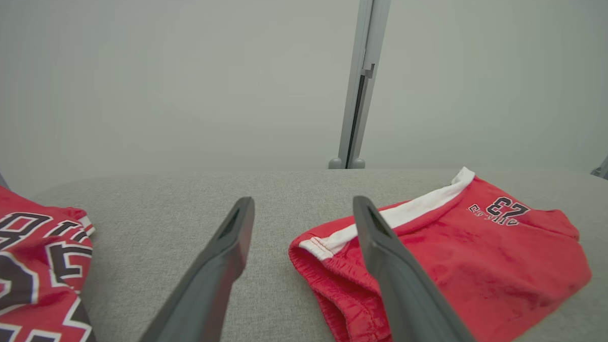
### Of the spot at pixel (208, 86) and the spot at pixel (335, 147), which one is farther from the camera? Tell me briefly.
Probably the spot at pixel (335, 147).

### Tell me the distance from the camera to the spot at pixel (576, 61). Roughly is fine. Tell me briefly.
The depth is 69 centimeters.

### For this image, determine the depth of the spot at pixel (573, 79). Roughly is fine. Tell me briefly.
About 71 centimeters.

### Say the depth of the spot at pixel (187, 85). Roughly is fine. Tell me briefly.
Close to 62 centimeters.

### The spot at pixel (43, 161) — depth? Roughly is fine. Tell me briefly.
It's roughly 65 centimeters from the lens.

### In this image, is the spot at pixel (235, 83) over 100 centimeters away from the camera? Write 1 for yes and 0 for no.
0

